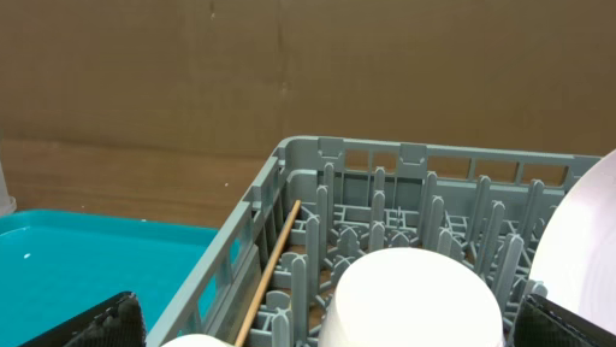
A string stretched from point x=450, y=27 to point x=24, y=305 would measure 22.2 inches.
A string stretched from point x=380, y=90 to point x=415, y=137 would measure 3.6 inches.
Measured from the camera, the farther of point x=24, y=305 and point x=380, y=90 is point x=380, y=90.
